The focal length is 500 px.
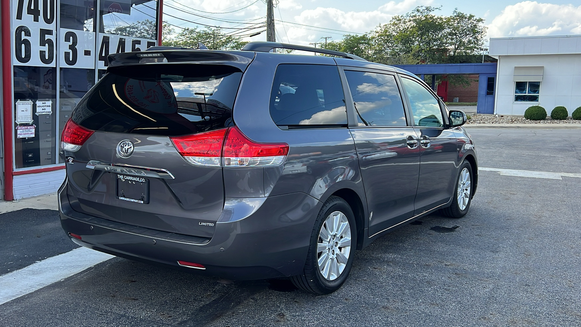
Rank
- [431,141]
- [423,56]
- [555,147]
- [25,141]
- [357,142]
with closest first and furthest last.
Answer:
[357,142]
[431,141]
[25,141]
[555,147]
[423,56]

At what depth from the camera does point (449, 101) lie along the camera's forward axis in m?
62.7

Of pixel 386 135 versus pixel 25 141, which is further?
pixel 25 141

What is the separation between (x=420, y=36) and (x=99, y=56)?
192 ft

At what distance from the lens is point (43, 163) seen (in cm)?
732

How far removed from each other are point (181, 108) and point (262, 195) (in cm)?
78

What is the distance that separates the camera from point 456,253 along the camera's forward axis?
16.3ft

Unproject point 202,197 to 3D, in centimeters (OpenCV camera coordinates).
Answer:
(-55, 21, 314)

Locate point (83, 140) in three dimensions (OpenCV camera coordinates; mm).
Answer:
(-1485, -164, 3591)

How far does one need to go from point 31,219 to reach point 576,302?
564 cm

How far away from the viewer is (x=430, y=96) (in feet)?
18.8

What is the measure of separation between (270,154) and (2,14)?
517 cm

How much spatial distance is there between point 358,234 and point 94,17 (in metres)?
5.85

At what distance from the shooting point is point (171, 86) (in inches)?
133

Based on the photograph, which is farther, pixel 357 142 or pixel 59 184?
pixel 59 184

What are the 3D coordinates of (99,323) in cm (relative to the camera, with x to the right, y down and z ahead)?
(-127, 106, 333)

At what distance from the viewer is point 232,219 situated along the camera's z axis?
308cm

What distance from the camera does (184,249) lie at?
124 inches

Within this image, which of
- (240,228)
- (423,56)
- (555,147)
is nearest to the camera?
(240,228)

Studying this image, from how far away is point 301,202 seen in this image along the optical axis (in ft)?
11.2

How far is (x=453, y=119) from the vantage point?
5942mm

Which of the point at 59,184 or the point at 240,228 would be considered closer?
the point at 240,228

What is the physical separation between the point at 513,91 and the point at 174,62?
36111 mm
